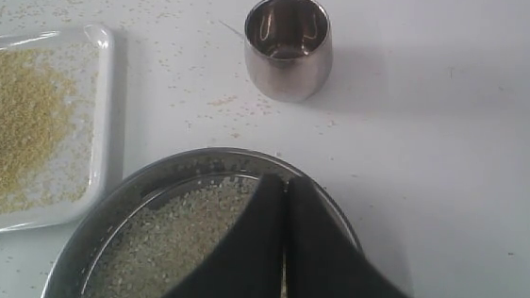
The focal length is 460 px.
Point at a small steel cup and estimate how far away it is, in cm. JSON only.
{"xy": [287, 26], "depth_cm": 40.5}
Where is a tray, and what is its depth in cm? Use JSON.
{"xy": [63, 189], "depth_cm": 38.6}
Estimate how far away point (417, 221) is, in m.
0.36
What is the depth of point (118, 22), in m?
0.48
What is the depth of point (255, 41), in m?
0.39
